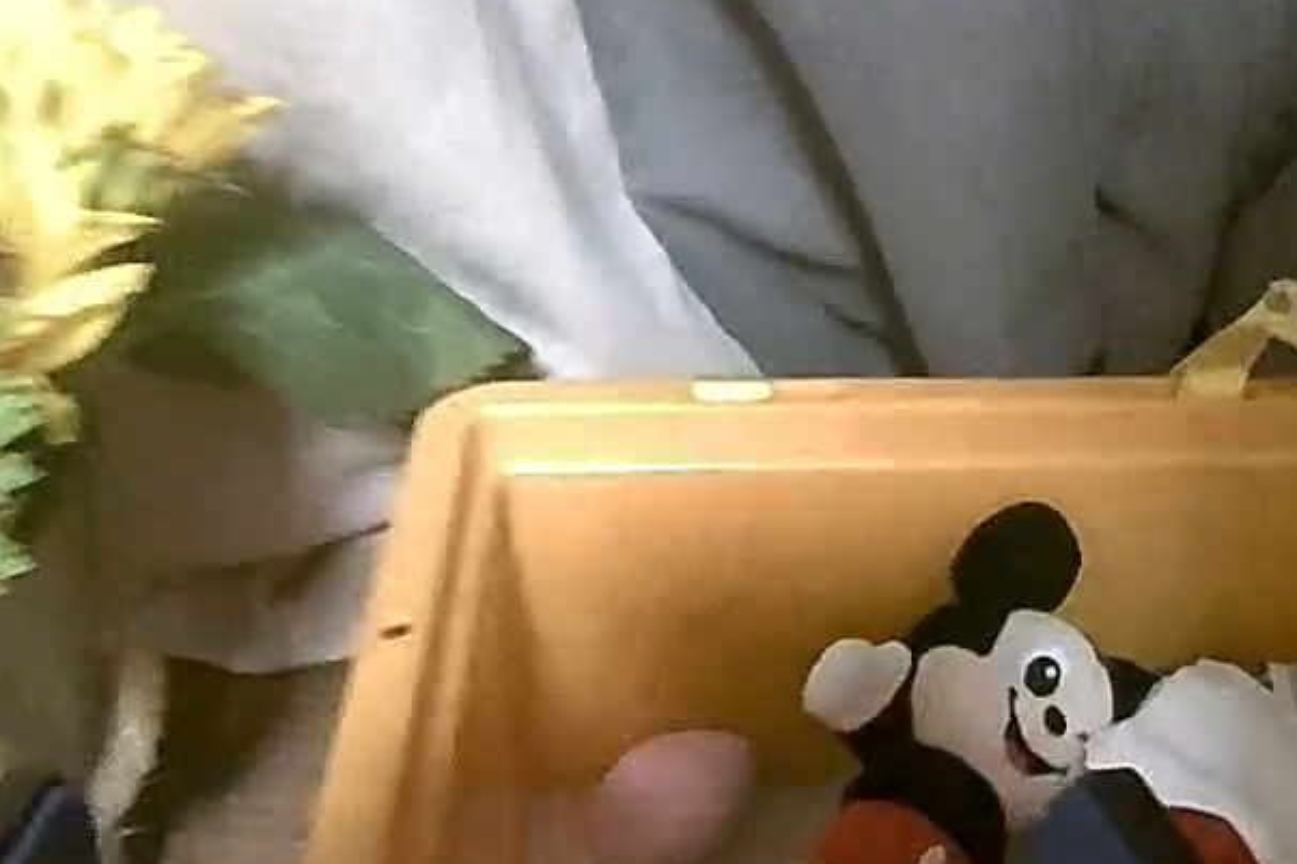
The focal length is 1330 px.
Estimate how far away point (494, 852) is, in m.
0.308
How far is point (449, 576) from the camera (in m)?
0.287
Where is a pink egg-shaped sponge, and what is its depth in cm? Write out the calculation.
Position in the image: (662, 811)
Edge pixels: (587, 805), (746, 805)
Size in the image = 746 - 587 = 159 px
Actual size ≈ 4.6 cm
Distance = focal length · actual size / size in the image = 1330 · 4.6 / 159 = 38.5 cm
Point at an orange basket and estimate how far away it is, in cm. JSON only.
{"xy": [602, 569], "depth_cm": 34.8}
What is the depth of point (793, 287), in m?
0.448
